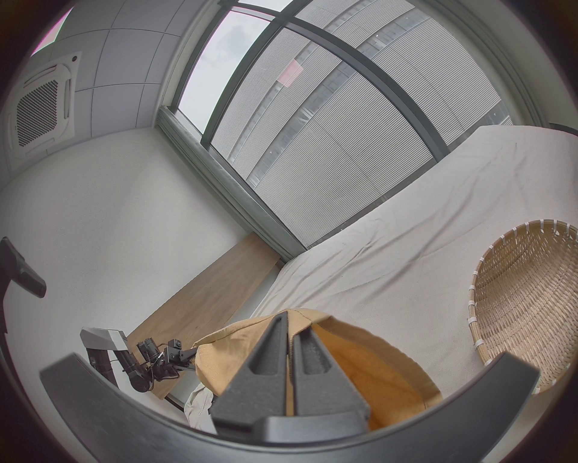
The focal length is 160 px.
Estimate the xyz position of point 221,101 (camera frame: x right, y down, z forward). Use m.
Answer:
(-0.642, -1.253, 1.152)

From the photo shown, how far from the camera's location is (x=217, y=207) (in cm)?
155.1

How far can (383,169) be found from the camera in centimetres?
96.0

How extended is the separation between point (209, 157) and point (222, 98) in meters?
0.597

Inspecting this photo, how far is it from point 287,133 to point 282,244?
0.971m

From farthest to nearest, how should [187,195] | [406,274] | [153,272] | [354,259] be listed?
[187,195] → [153,272] → [354,259] → [406,274]

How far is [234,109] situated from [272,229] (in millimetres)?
1209

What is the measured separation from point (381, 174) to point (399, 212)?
455 mm

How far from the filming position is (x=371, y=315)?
36.6cm

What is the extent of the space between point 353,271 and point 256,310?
0.780 metres

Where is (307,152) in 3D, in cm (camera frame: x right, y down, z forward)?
(14.9, -62.0, 114.4)

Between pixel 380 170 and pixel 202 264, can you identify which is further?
pixel 202 264

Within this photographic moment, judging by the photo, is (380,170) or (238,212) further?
(238,212)

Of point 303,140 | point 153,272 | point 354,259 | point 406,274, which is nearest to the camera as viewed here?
point 406,274

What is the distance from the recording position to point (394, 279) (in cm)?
40.1

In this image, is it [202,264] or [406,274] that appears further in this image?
[202,264]

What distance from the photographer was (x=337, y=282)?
633 millimetres

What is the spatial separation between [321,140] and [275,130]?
0.404 metres

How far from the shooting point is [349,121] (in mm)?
914

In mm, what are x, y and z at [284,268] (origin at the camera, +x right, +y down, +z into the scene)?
(-31, 345, 1445)

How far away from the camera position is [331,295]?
1.923ft

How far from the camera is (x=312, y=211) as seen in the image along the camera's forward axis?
1.340m

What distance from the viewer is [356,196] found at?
1125 mm
